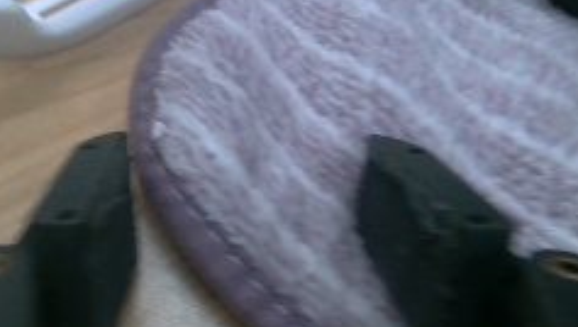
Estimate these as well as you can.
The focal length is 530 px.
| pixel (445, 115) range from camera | 5.0 inches |
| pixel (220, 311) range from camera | 3.9 inches |
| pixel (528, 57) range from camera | 5.6 inches |
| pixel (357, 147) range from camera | 4.0 inches |
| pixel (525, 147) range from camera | 4.6 inches |
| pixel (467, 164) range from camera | 4.3 inches |
